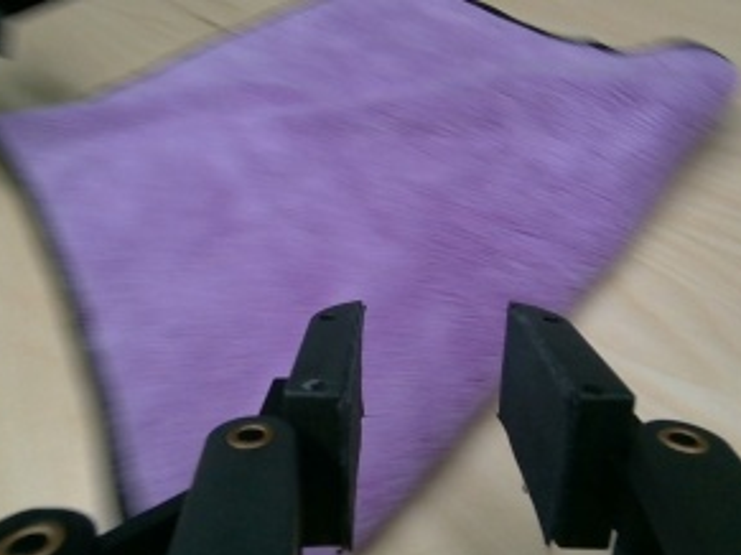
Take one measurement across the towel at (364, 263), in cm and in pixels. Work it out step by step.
True span ≈ 25.9 cm
Opposite edges: (95, 360), (695, 146)
Span in pixels = √((695 − 95)² + (360 − 146)²) = 637 px
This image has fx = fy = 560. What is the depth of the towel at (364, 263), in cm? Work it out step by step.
Depth = focal length × true span / span in pixels = 560 × 25.9 / 637 = 22.8 cm
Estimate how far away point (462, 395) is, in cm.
17.7
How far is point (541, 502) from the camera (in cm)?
7.9
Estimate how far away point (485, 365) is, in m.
0.180
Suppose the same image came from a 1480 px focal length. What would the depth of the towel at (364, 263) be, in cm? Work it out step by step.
Depth = focal length × true span / span in pixels = 1480 × 25.9 / 637 = 60.2 cm
